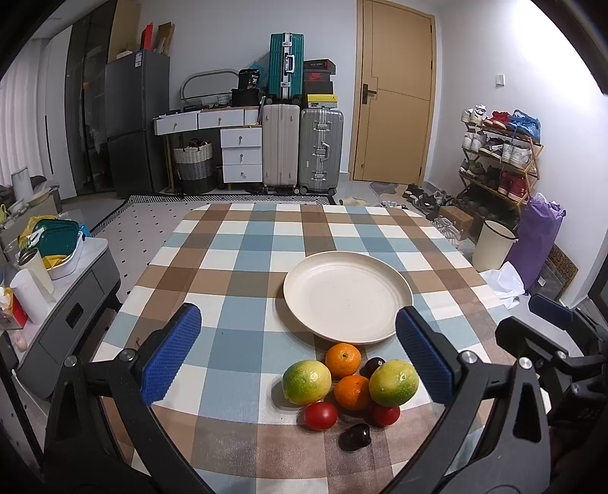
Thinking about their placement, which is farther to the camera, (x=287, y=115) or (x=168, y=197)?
(x=168, y=197)

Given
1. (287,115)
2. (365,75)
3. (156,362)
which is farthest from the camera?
(365,75)

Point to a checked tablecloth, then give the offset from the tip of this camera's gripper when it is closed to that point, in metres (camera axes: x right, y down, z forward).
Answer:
[236, 266], offset (-0.110, 0.017, 0.281)

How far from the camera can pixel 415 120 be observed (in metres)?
2.102

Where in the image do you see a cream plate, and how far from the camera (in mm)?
(348, 296), 350 mm

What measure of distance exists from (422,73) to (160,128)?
2.686m

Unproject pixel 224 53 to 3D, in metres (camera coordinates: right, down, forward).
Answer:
(-0.713, -1.808, 1.683)

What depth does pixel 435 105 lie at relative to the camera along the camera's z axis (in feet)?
6.481

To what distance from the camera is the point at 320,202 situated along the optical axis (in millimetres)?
1843

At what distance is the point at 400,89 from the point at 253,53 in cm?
154.0

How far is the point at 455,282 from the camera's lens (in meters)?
0.384

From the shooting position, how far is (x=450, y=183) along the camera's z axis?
2.000 meters

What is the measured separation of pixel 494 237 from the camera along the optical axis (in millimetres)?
968

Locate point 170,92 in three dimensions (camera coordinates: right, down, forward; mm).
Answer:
(-1326, -1520, 1835)

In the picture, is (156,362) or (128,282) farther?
(128,282)

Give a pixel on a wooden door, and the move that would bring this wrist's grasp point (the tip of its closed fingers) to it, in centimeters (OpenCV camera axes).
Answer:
(395, 91), offset (103.0, -156.5, 181.8)

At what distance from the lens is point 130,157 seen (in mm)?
1695

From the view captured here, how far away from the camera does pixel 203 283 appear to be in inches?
14.33

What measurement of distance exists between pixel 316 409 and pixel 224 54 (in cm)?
258.5

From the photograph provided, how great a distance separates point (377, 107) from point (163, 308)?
2495 mm
